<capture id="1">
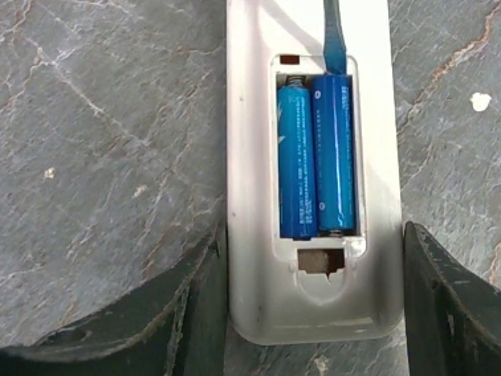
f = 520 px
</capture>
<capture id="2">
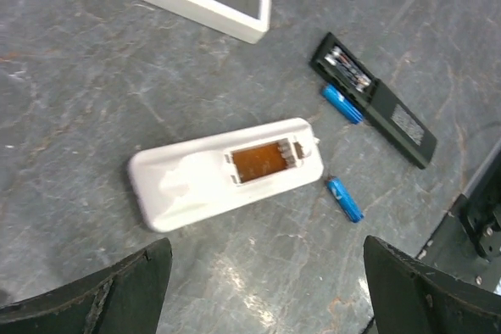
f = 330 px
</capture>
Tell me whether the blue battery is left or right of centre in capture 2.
Right
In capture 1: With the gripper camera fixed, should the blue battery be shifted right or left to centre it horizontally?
Left
